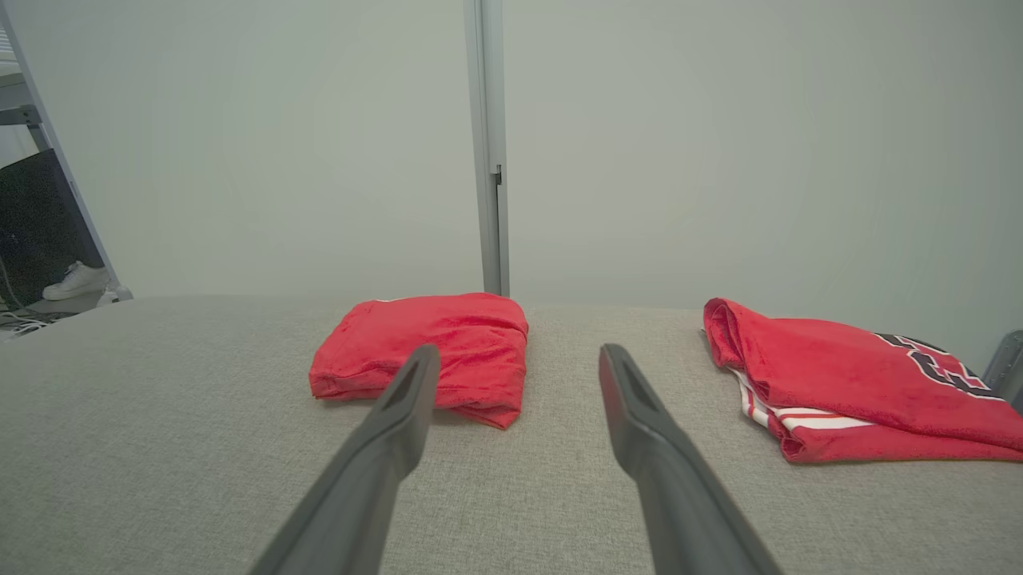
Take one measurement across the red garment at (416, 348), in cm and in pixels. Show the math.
Physical size ~ 16.3 cm
Endpoints: (330, 334), (525, 366)
Apparent size = sqrt((525 - 330)**2 + (366 - 334)**2) = 198 px
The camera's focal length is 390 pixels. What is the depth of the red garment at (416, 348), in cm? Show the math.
Depth = focal length * physical size / apparent size = 390 * 16.3 / 198 = 32.1 cm
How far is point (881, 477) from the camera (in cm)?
23.2
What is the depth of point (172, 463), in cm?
25.3
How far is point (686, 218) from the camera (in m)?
0.709
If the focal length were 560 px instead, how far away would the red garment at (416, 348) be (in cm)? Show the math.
Depth = focal length * physical size / apparent size = 560 * 16.3 / 198 = 46.1 cm
